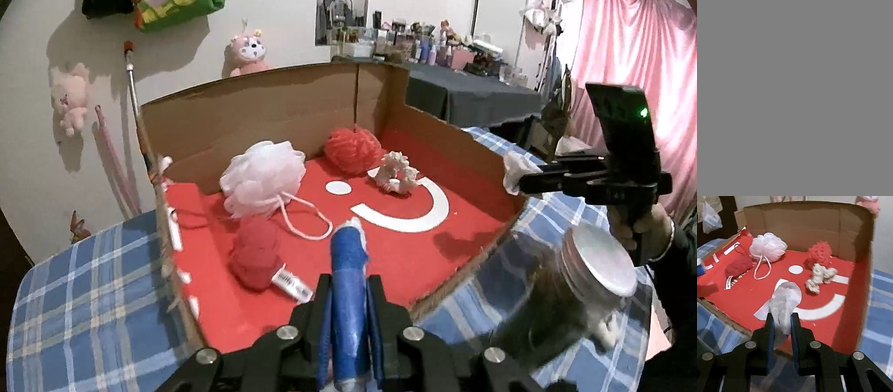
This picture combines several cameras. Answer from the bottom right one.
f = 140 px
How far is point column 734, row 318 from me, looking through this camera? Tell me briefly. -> The distance from the camera to point column 734, row 318 is 0.234 metres.
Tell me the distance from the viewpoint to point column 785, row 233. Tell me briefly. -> The z-distance from the camera to point column 785, row 233 is 0.354 metres.
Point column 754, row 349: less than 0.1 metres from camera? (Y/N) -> Y
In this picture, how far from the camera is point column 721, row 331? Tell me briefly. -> From the viewpoint of this photo, point column 721, row 331 is 0.212 metres away.
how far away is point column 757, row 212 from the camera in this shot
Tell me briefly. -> Along the camera's viewing axis, point column 757, row 212 is 0.336 metres out.
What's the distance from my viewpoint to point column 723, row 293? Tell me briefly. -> The camera is separated from point column 723, row 293 by 0.285 metres.
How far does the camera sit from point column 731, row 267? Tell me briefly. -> The camera is separated from point column 731, row 267 by 0.309 metres.
